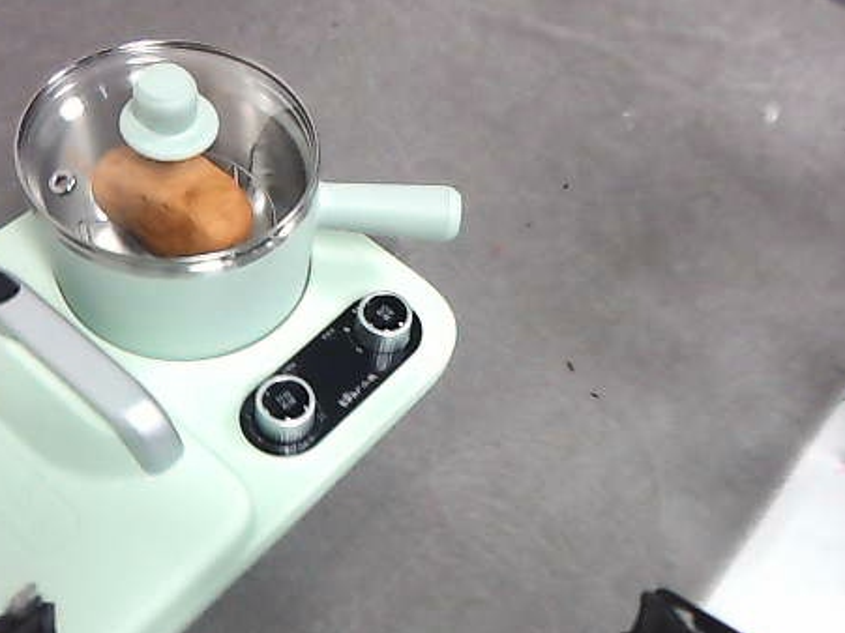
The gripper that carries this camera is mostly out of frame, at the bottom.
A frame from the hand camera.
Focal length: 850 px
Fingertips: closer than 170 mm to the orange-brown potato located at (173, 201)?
No.
